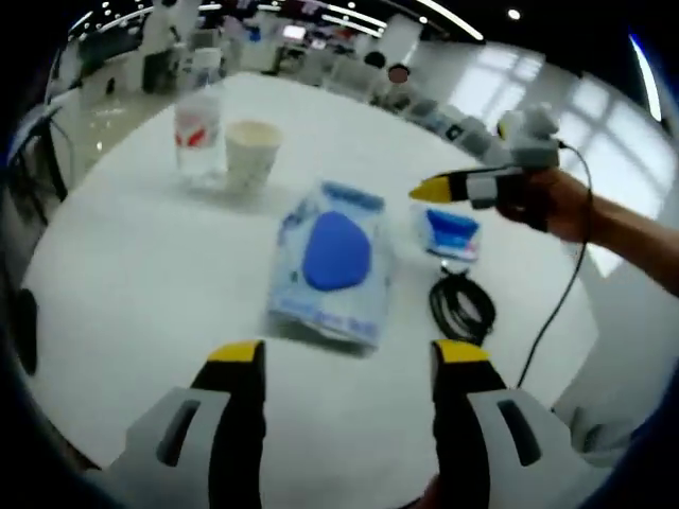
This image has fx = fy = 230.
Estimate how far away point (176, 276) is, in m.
0.166
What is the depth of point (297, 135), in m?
0.417
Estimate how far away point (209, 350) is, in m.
0.143
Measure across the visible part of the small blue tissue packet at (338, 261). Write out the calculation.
Real size ≈ 13.6 cm
Edge pixels: (276, 252), (393, 270)
Apparent size = √((393 − 276)² + (270 − 252)²) = 118 px
